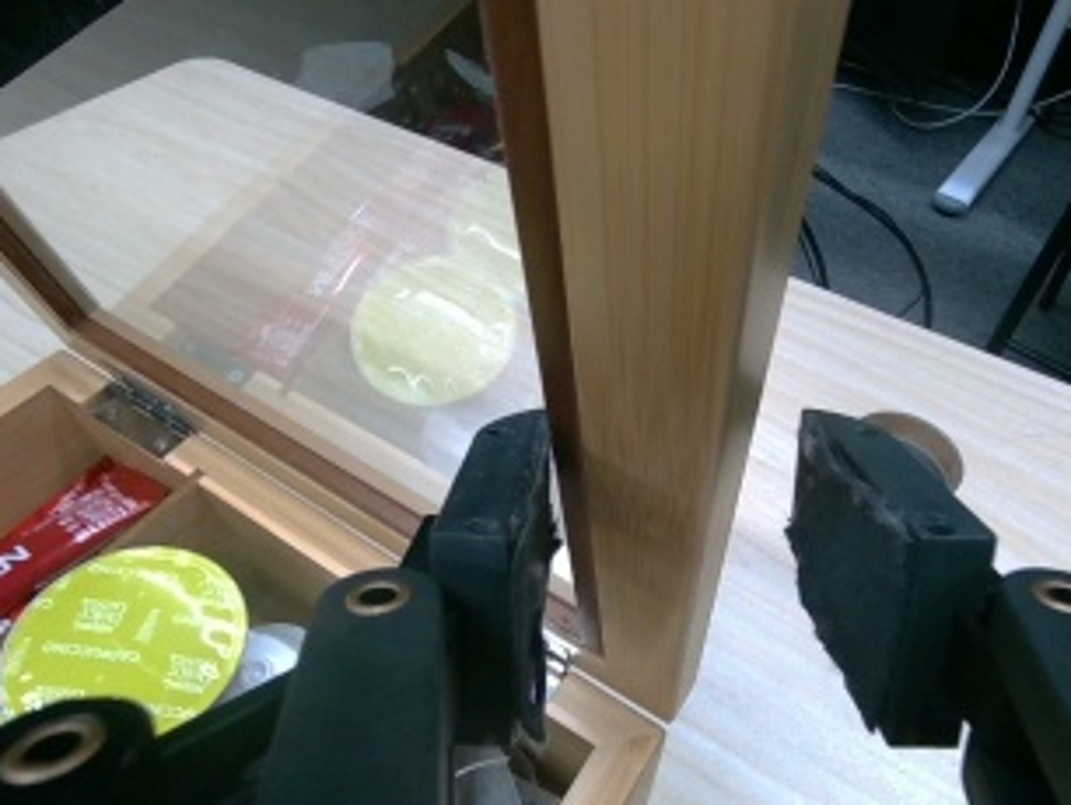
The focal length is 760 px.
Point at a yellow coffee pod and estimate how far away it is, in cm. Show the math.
Pixel: (131, 628)
Edges: (17, 621), (240, 648)
Apparent size = √((240 - 17)² + (648 - 621)²) = 225 px
Physical size ≈ 5.3 cm
Depth = focal length · physical size / apparent size = 760 · 5.3 / 225 = 17.9 cm
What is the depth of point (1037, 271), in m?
0.96
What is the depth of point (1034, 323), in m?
1.34
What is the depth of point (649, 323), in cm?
7.0
